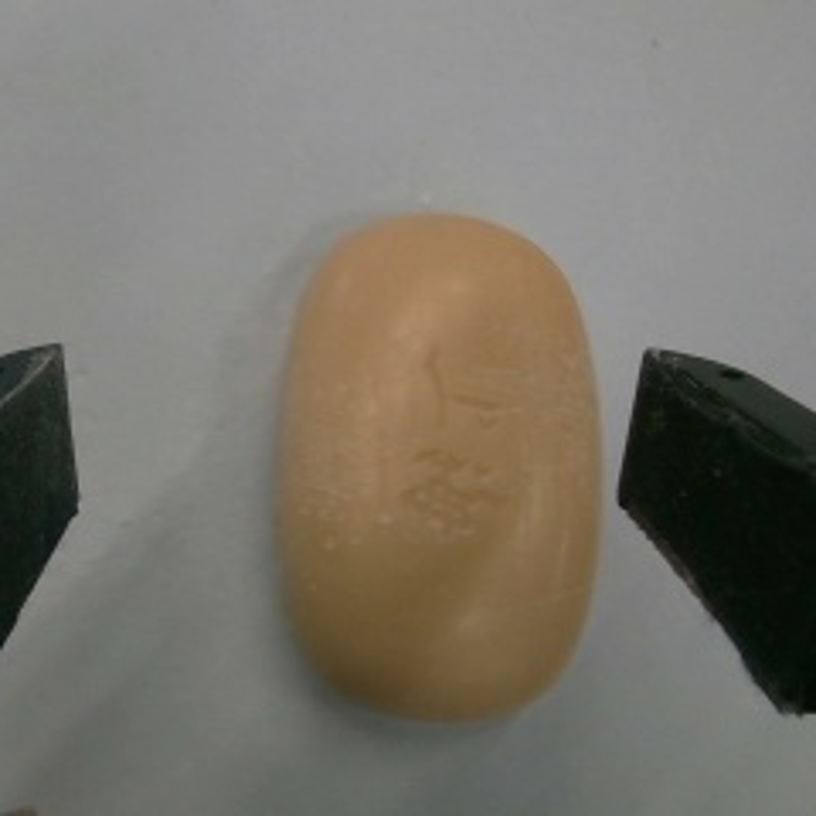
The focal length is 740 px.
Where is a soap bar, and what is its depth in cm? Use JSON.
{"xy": [440, 460], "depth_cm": 12.4}
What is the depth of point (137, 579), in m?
0.14
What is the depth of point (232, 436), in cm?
14.8
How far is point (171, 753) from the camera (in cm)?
13.5
